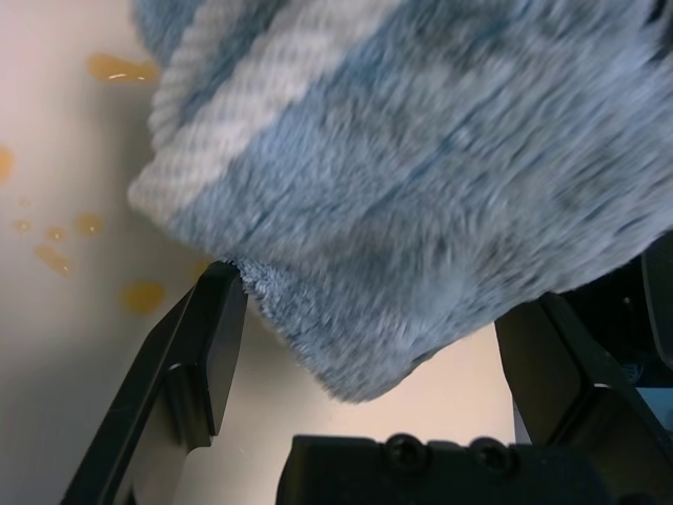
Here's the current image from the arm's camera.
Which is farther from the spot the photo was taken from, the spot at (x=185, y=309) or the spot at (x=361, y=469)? The spot at (x=185, y=309)
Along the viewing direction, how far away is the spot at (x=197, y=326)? 84 millimeters
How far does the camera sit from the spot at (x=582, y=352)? 85 millimeters
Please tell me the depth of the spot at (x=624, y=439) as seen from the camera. 76 millimeters
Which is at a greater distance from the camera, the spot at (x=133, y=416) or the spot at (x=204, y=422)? The spot at (x=204, y=422)
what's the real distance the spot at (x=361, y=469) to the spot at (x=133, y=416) 37 millimeters
